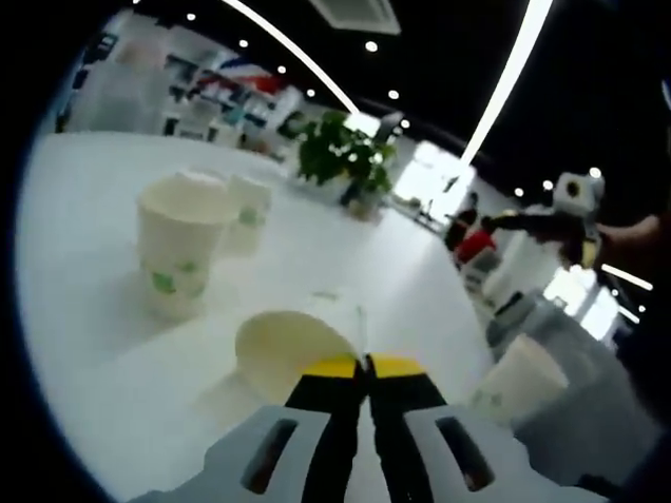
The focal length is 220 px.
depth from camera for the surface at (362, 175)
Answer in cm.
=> 72.5 centimetres
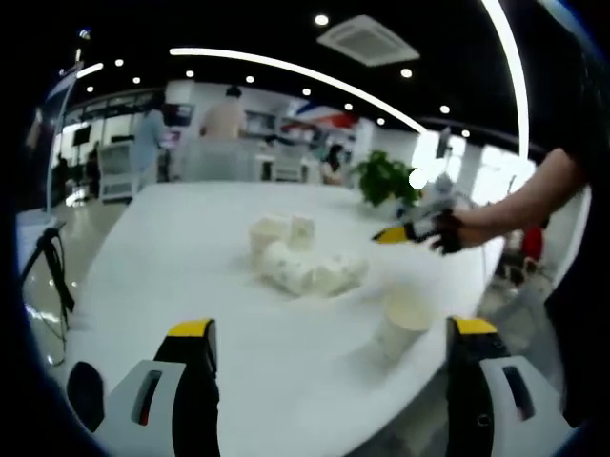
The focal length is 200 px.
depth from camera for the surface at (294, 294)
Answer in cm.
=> 34.1 centimetres
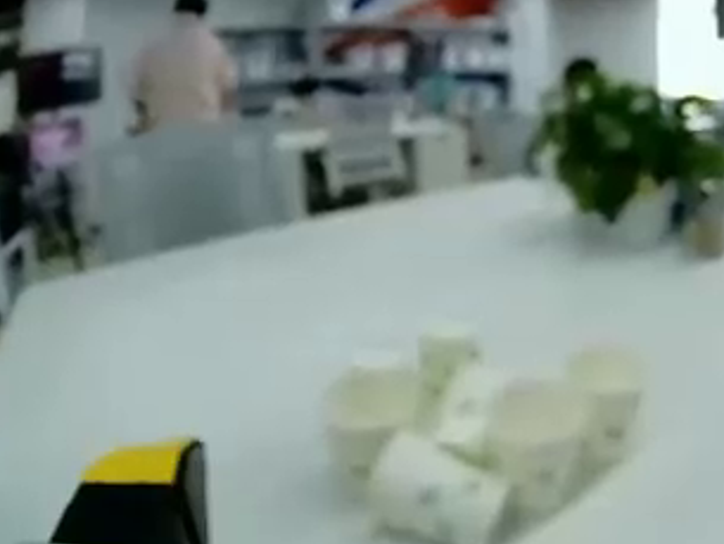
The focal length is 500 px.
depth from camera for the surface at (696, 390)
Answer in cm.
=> 40.7 centimetres
